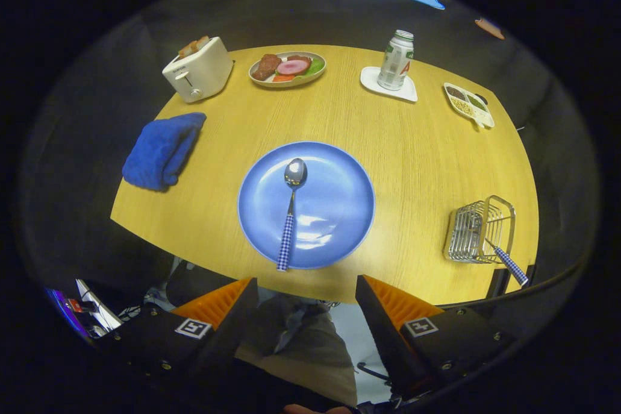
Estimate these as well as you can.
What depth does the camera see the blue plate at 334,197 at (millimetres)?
301
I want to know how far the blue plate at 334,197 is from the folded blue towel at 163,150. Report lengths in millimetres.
330
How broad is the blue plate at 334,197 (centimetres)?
20.6
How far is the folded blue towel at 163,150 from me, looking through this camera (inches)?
11.2
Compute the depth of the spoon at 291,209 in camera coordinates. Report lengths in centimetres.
29.8
